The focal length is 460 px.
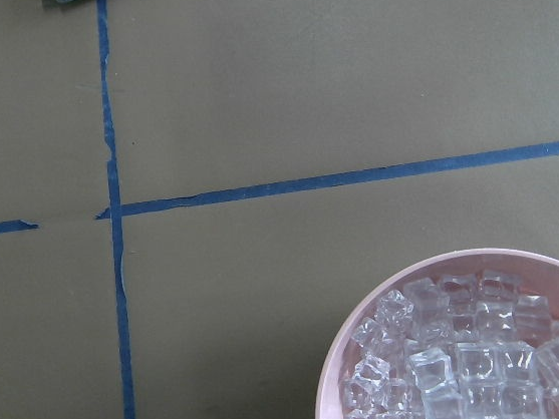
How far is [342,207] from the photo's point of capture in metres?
0.38

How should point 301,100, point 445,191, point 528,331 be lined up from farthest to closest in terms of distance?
point 301,100 → point 445,191 → point 528,331

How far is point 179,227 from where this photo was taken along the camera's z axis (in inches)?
15.69

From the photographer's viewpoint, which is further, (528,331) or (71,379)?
(71,379)

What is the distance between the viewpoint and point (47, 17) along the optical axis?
437mm

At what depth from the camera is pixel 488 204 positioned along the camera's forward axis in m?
0.36

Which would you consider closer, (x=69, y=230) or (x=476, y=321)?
(x=476, y=321)

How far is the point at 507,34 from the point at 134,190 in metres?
0.34

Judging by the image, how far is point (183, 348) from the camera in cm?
38.7

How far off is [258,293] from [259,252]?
34 mm

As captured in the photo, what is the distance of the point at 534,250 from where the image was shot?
0.36m

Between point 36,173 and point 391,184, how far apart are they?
316mm

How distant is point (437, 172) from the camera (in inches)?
14.68

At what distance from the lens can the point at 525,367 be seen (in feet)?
0.98

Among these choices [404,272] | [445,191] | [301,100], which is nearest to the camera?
[404,272]

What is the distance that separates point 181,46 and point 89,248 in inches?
7.75

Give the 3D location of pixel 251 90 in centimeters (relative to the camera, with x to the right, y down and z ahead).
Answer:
(-2.4, -10.3, 40.2)

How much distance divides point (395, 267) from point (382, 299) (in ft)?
0.22

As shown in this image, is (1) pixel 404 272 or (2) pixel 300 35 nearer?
(1) pixel 404 272

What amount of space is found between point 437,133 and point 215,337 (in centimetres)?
24.6

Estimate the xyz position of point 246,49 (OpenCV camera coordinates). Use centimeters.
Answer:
(-2.9, -14.1, 40.7)

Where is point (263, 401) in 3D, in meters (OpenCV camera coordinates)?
(-0.013, 0.155, 0.374)

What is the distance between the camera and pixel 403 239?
37.2cm
